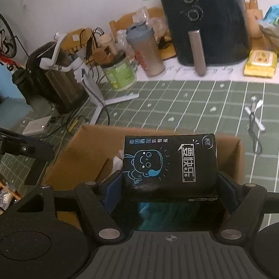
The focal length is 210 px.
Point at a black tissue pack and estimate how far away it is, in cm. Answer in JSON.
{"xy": [170, 163], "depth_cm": 13.5}
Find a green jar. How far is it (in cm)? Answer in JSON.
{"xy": [120, 72], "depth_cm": 66.6}
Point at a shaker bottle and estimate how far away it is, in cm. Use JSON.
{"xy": [145, 52], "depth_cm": 62.6}
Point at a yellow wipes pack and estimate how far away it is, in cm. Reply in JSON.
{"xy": [261, 63], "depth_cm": 53.1}
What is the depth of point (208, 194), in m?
0.125
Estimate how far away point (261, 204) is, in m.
0.073
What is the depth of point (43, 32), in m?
1.444
